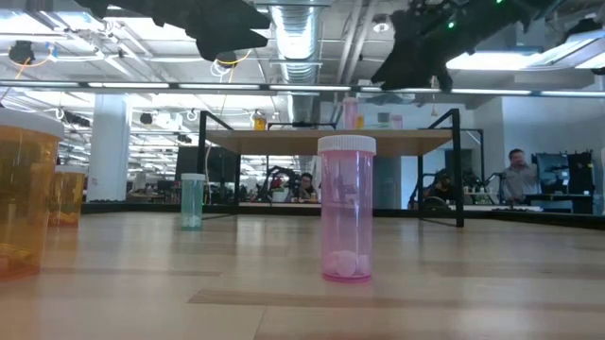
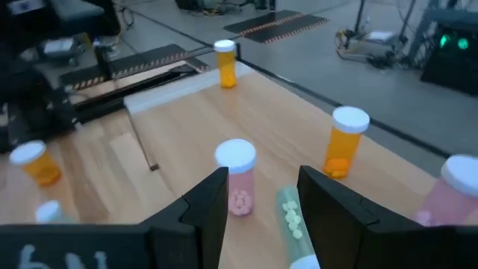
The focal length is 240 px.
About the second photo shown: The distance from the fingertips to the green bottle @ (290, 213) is 0.09 meters.
